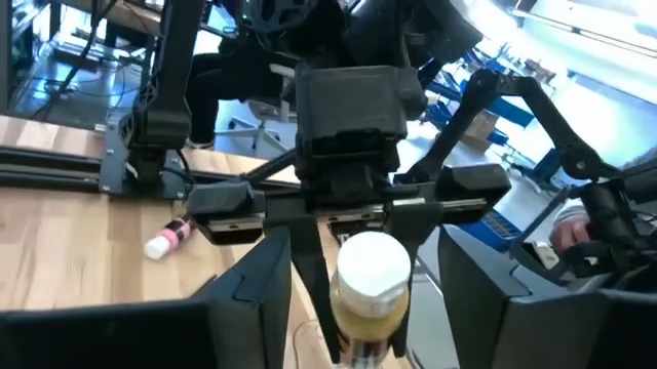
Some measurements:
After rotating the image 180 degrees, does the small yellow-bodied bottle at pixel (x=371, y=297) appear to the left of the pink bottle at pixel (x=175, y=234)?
Yes
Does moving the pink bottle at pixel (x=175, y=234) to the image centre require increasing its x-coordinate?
Yes
